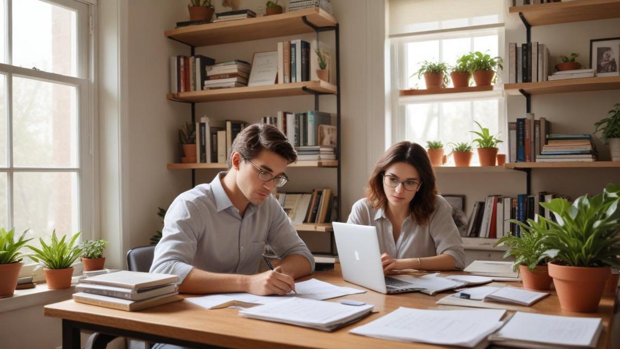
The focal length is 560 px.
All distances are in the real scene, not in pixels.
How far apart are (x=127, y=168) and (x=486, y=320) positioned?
2493mm

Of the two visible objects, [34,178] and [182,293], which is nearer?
[182,293]

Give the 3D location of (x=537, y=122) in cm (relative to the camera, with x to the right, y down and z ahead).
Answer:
(119, -27, 293)

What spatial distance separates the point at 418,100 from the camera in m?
3.44

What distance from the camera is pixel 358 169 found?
3.40m

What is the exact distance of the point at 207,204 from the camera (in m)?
2.03

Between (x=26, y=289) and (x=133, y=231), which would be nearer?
(x=26, y=289)

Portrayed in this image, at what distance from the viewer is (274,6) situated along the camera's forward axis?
343 centimetres

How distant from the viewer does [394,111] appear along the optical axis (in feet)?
11.4

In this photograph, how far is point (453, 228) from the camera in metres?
2.43

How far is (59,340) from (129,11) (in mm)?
1894

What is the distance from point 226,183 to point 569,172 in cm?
196

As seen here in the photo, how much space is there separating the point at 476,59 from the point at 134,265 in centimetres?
214

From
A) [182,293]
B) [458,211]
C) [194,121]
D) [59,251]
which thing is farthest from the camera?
[194,121]

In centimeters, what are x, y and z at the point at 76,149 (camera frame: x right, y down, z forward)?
(-133, -14, 317)

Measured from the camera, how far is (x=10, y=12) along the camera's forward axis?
9.23 feet

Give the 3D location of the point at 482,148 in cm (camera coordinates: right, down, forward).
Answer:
(96, -14, 310)

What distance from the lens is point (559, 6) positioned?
2754mm

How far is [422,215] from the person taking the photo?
2.46 m

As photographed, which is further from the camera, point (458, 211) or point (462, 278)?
point (458, 211)

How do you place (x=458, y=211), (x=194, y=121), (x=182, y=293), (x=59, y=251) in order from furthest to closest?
(x=194, y=121)
(x=458, y=211)
(x=59, y=251)
(x=182, y=293)

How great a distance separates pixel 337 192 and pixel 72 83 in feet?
5.45

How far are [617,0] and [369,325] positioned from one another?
2.19 m
